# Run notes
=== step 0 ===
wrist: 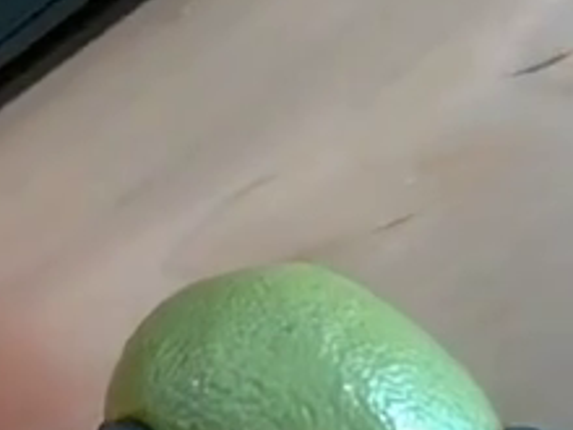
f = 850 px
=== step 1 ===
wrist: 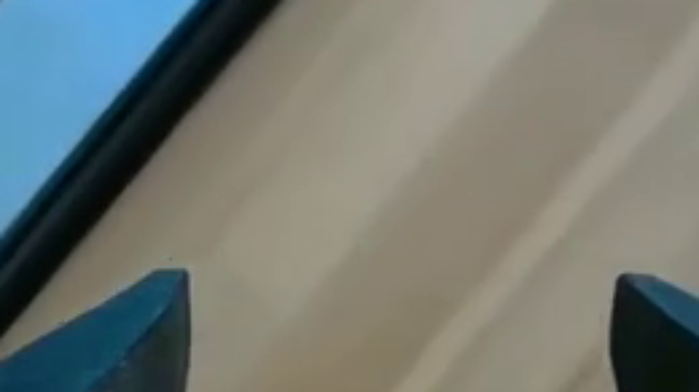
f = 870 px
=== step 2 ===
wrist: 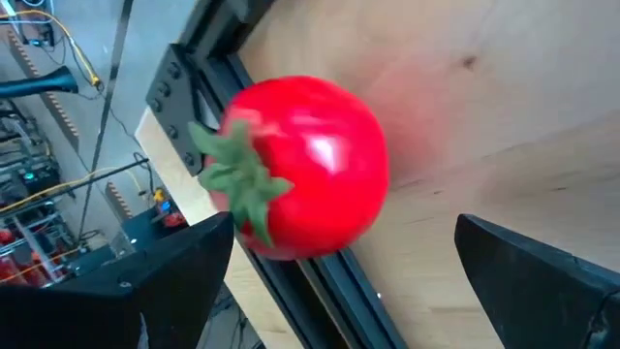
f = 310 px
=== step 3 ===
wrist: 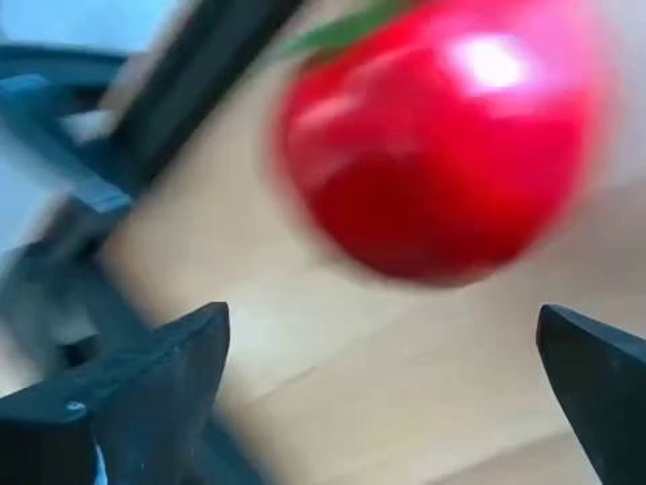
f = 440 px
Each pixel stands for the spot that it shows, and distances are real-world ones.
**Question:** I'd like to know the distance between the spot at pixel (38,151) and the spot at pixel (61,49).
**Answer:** roughly 5.7 cm

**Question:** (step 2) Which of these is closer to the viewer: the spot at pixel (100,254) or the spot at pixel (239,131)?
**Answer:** the spot at pixel (239,131)

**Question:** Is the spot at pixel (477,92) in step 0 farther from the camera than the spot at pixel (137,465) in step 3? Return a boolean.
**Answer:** true

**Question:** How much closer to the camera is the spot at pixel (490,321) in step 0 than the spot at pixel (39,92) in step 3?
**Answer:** 4.0 cm

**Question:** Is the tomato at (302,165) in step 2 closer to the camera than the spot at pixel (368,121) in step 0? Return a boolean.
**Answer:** true

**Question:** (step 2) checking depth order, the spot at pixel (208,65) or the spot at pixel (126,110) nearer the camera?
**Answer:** the spot at pixel (208,65)

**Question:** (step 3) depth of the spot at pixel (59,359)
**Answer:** roughly 23.1 cm

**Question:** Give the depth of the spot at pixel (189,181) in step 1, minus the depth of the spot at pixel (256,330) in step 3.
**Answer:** 16.9 cm

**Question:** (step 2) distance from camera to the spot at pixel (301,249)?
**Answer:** roughly 10.4 cm

